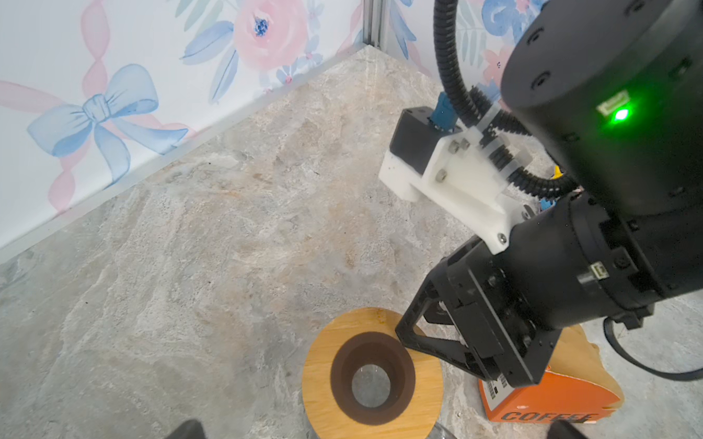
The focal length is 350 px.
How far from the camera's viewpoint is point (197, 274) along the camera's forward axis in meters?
0.415

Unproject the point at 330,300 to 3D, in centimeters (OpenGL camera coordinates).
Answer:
(-2.2, -8.6, -39.7)

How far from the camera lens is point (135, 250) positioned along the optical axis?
0.433m

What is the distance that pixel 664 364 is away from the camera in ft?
1.161

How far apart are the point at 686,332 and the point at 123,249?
664 mm

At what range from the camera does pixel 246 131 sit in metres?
0.556

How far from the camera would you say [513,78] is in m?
0.123

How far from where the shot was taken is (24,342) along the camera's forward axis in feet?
1.216

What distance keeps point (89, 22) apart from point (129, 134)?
0.426 feet

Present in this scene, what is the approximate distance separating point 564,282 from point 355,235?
306 mm

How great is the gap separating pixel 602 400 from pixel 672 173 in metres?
0.253

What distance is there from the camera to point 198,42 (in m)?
0.513

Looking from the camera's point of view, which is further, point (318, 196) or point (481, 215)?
point (318, 196)

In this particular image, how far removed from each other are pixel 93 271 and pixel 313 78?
426 millimetres

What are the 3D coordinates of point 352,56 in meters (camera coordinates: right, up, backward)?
(0.005, 0.290, -0.686)

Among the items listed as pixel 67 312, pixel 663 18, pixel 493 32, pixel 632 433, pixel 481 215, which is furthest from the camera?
pixel 493 32

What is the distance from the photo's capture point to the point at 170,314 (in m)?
0.387

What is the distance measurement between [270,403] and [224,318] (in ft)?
0.327

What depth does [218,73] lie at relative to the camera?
1.829 ft

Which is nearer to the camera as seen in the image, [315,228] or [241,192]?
[315,228]

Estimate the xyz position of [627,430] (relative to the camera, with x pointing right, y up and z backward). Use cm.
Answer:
(27.4, -19.5, -31.8)

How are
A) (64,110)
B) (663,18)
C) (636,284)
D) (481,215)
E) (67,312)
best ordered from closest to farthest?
(663,18) → (636,284) → (481,215) → (67,312) → (64,110)

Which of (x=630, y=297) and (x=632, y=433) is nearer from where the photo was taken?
(x=630, y=297)
